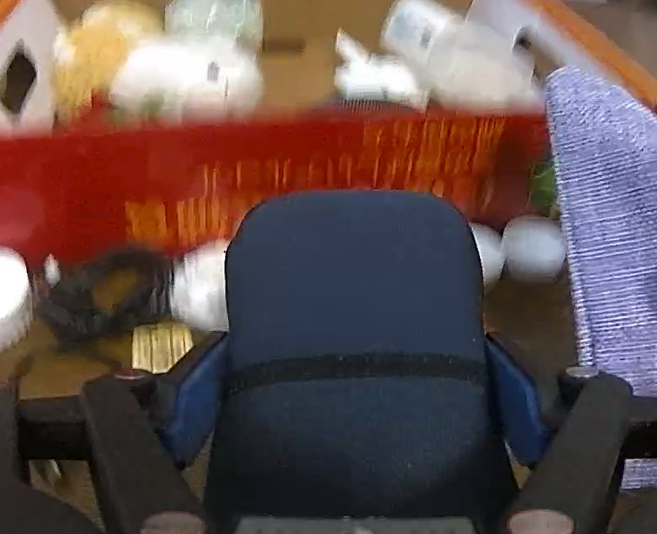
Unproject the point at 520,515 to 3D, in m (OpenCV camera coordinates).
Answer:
(0.021, 0.029, 0.065)

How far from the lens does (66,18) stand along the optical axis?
1.267ft

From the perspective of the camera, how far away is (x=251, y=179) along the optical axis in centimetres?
23.6

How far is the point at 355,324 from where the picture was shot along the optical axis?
140 mm

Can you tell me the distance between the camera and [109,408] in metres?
0.092

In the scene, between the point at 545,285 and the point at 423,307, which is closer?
the point at 423,307

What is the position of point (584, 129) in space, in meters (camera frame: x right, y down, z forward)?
(0.084, -0.044, 0.191)

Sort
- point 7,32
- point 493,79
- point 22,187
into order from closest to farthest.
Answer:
point 22,187
point 7,32
point 493,79

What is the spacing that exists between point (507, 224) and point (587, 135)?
0.292 feet

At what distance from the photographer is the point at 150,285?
0.236 meters

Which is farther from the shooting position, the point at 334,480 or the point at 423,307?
the point at 423,307

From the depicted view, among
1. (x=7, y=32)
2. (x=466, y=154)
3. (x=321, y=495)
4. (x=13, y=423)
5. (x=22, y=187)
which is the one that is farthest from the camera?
(x=7, y=32)

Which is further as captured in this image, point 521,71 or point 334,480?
point 521,71

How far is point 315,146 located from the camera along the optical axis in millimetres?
230

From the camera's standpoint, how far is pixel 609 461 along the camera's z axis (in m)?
0.074

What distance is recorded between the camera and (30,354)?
222 millimetres

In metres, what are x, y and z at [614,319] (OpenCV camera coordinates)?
(0.089, 0.018, 0.182)

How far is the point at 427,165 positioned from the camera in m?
0.246

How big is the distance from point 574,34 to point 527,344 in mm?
188

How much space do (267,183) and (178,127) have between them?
42mm

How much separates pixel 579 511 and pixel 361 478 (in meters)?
0.060

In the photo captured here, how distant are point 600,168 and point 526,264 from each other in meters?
0.081

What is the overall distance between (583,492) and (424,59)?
31.7cm
